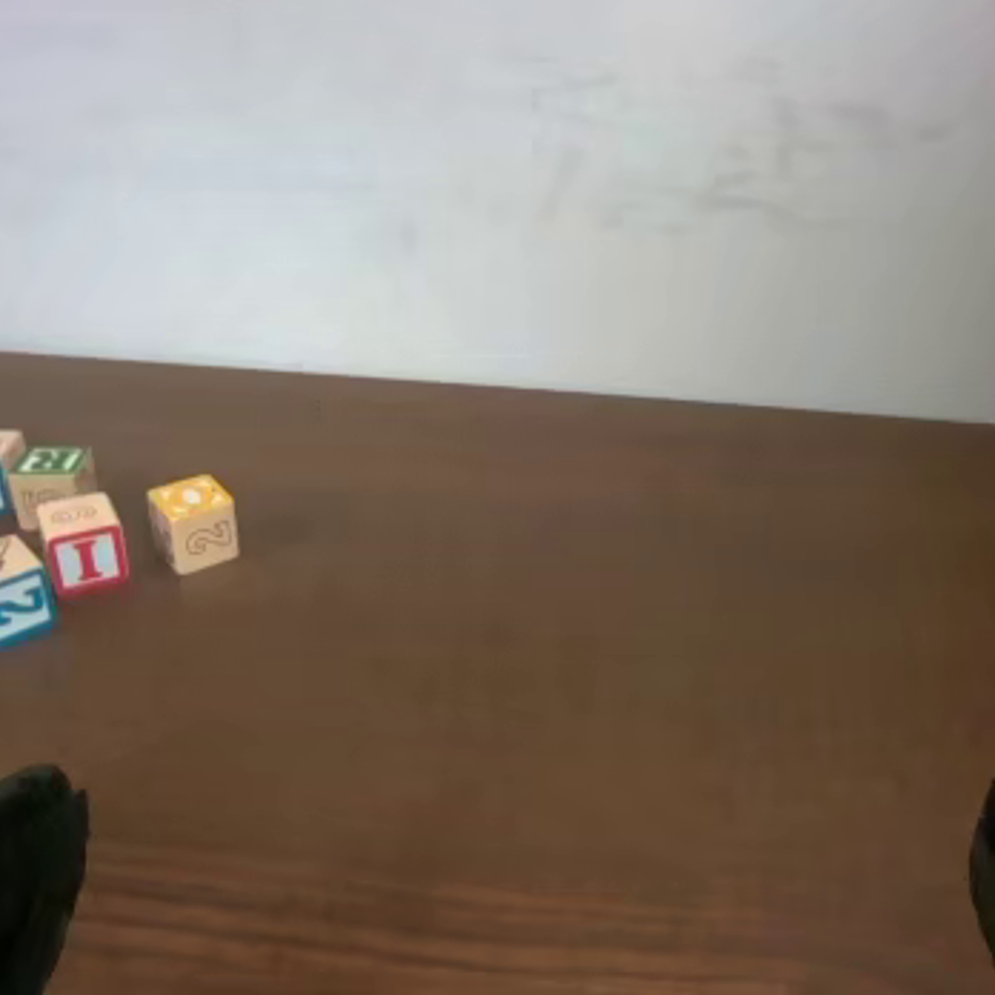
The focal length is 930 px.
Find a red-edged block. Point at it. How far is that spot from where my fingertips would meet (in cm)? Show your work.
Where the fingertips would meet: pixel (521, 817), depth ≈ 9.5 cm
Red-edged block: pixel (84, 536), depth ≈ 39.0 cm
Ahead = object depth - fingertip depth = 39.0 - 9.5 = 29.5 cm
Right of the fingertips ≈ -18.5 cm
Down from the fingertips ≈ -1.0 cm
Distance = √(ahead² + right² + down²) = √(29.5² + (-18.5)² + (-1.0)²) = 34.8 cm
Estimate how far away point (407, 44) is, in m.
0.537
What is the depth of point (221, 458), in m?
0.514
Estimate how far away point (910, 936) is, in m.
0.278
